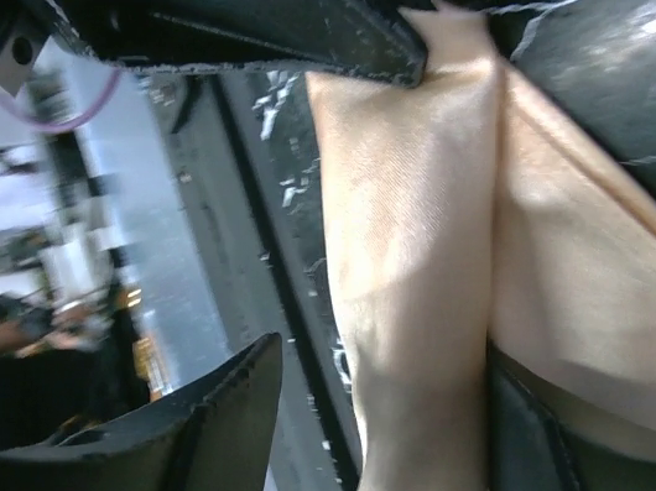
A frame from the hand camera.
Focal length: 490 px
Input: Say the depth of the napkin at 409,255.
Output: 12.2 cm
Input: Is the napkin at 409,255 leftwards compared to the claw?
Output: No
